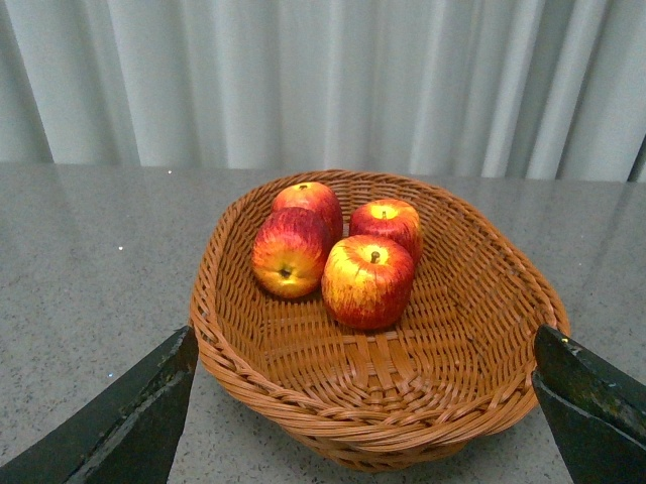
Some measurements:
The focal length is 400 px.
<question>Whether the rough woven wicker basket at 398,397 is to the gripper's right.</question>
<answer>Yes</answer>
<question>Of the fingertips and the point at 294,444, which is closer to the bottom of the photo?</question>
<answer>The point at 294,444</answer>
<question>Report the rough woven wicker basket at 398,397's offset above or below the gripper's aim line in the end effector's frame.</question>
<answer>Down 141 mm</answer>
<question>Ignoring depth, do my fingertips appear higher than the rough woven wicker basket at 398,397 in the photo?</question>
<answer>Yes</answer>
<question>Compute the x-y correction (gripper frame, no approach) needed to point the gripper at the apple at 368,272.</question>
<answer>Right 23 mm / down 85 mm</answer>
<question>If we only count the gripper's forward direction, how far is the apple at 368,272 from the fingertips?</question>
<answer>Approx. 156 mm</answer>
